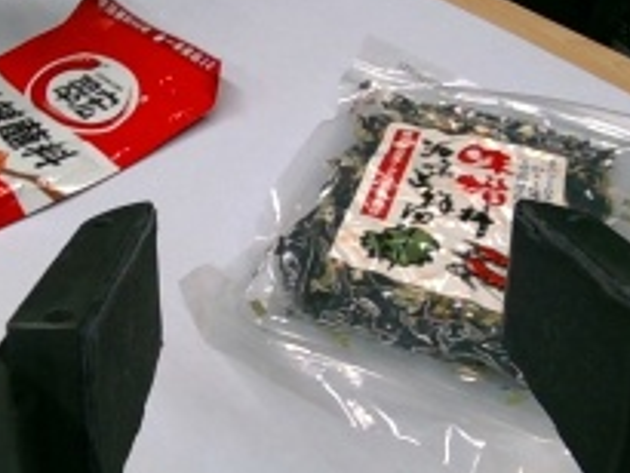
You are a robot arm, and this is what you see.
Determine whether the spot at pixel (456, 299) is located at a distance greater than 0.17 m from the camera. yes
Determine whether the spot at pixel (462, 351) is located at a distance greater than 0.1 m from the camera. yes
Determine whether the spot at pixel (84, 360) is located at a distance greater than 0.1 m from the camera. no
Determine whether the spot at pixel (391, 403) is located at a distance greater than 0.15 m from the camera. yes
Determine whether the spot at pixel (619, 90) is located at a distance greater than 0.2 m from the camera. yes
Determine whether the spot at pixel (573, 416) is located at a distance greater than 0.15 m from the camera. no
